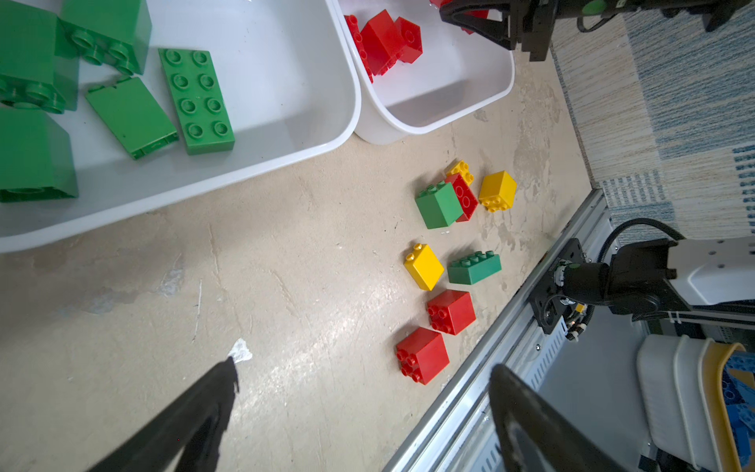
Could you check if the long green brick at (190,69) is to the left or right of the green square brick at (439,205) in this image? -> left
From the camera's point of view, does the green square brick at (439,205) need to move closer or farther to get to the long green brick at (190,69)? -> closer
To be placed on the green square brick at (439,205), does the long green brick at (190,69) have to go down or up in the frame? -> down
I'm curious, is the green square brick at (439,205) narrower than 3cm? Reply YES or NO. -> NO
